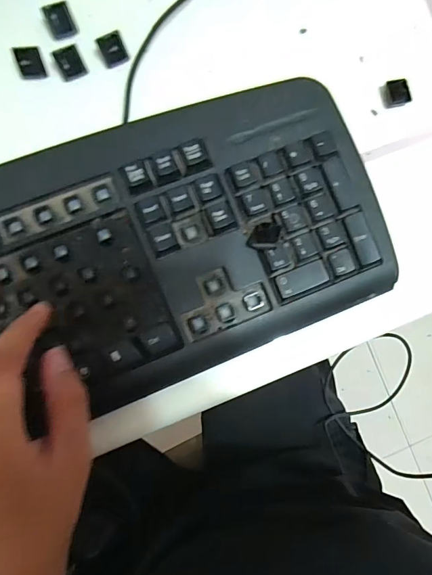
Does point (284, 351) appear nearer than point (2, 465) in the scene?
No

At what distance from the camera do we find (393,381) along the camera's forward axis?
995mm

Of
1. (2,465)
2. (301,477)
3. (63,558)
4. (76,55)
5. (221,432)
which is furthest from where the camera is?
(221,432)

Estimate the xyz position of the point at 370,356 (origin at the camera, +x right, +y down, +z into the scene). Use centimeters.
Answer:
(42.0, 19.0, 100.9)

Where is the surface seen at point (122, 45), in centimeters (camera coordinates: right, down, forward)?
(-6.1, -16.2, 28.0)

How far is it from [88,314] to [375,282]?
0.620 feet

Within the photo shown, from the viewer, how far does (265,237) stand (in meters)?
0.25

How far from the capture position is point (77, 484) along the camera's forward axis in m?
0.20

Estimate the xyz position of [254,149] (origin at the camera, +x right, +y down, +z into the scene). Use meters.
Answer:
(0.026, -0.089, 0.258)

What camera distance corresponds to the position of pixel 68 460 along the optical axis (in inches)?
7.68

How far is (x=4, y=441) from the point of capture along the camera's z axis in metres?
0.17

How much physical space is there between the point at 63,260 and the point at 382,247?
0.21m

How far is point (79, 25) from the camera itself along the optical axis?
0.29 m

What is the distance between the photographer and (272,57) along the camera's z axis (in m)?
0.29

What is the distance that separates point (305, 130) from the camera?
0.26 metres

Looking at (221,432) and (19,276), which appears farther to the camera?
(221,432)

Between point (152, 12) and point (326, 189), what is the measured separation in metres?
0.17

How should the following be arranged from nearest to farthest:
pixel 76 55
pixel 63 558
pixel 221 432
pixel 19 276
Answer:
pixel 63 558, pixel 19 276, pixel 76 55, pixel 221 432

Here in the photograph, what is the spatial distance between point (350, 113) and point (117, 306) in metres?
0.22

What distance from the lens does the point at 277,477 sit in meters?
0.40

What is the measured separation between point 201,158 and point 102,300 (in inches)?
4.29

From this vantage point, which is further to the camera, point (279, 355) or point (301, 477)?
point (301, 477)

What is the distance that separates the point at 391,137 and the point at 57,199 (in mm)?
235
